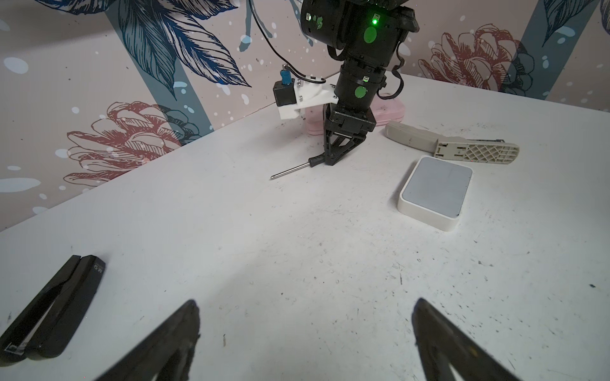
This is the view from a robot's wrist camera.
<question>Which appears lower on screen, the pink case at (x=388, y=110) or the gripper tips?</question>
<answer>The gripper tips are lower in the image.</answer>
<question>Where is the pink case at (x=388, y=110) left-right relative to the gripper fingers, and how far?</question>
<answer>17.5 centimeters right or so.</answer>
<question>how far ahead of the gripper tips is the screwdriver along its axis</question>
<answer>29.4 centimeters more.</answer>
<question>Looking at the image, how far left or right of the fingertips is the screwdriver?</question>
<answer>Estimate: 2.4 centimeters right.</answer>
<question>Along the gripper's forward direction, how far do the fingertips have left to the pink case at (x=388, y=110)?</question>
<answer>38.0 centimeters in the pointing direction.</answer>
